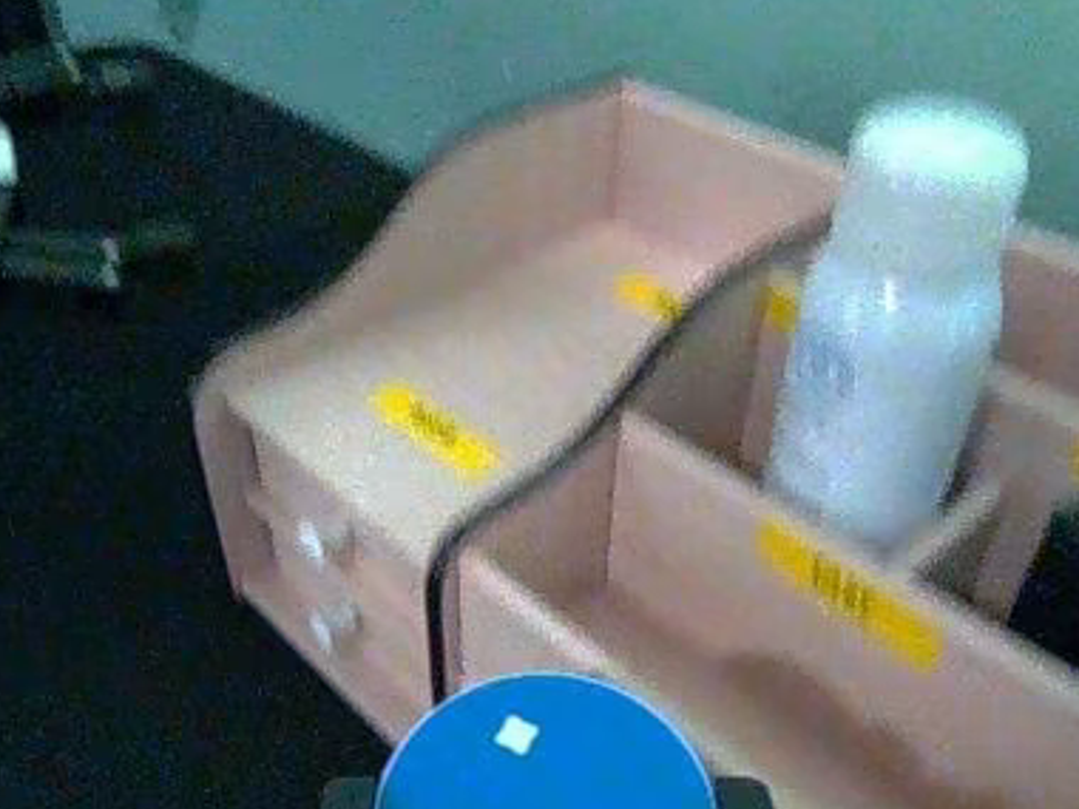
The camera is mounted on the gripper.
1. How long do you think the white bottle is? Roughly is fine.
Approx. 10 centimetres.
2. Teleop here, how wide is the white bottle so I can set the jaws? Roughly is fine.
Approx. 4 centimetres.
